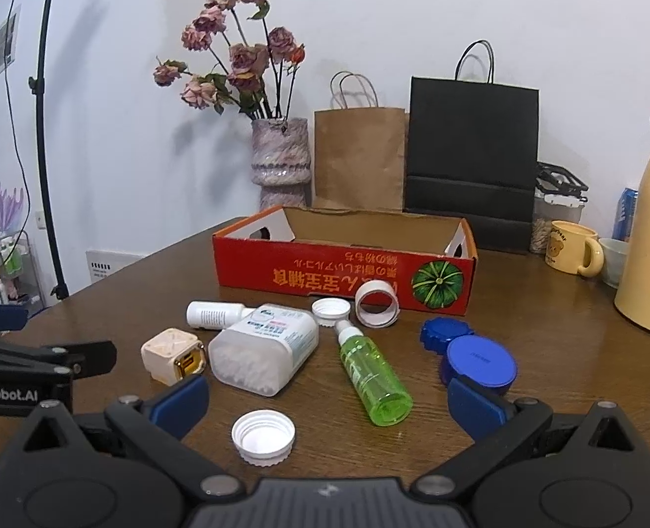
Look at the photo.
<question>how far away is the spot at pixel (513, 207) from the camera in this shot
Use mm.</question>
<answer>approx. 637 mm</answer>
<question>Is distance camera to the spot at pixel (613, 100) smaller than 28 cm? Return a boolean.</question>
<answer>false</answer>
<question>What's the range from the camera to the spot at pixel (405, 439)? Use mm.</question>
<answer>approx. 234 mm</answer>
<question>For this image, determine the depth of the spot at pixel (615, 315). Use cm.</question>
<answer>approx. 40.0 cm</answer>
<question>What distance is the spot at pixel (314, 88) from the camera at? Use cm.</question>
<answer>approx. 80.7 cm</answer>
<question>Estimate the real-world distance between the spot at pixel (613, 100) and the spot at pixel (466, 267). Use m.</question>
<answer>approx. 0.656 m</answer>
